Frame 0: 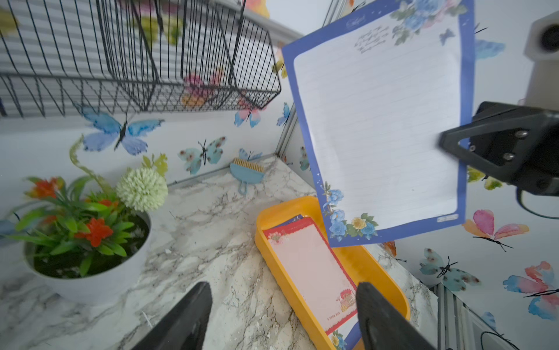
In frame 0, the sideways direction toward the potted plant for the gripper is left.
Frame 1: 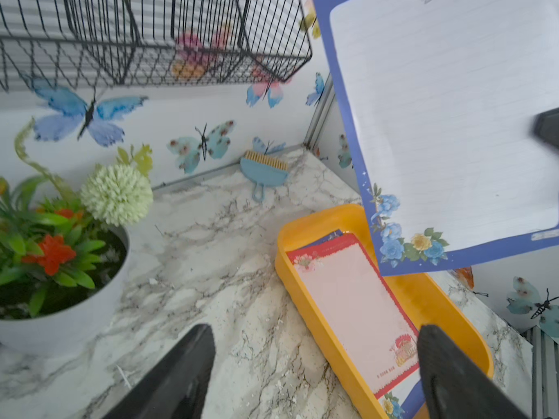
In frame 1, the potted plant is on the left.
